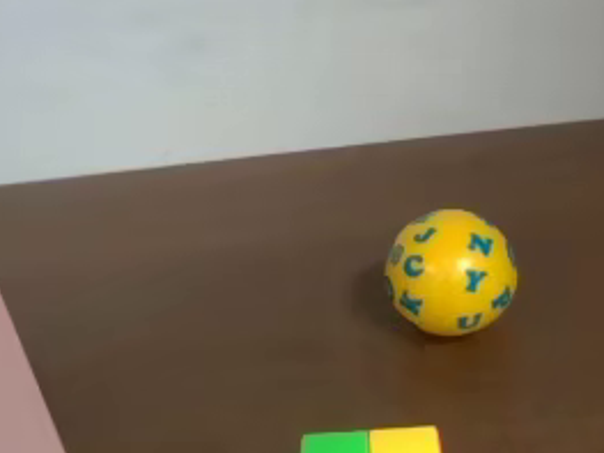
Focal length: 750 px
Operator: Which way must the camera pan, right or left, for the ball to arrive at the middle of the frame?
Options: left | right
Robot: right
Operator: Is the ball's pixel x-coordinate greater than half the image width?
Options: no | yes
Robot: yes
